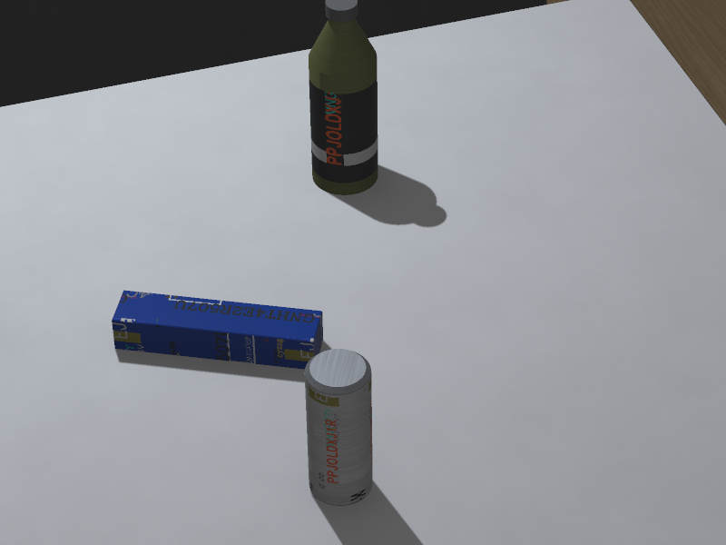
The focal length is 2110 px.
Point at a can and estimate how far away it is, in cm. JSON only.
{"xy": [338, 426], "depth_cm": 168.3}
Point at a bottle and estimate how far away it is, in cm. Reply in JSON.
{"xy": [343, 104], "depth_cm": 199.6}
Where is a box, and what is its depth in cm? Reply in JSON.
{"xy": [217, 330], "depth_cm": 186.3}
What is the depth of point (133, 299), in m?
1.896
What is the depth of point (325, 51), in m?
1.975
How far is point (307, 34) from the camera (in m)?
2.543
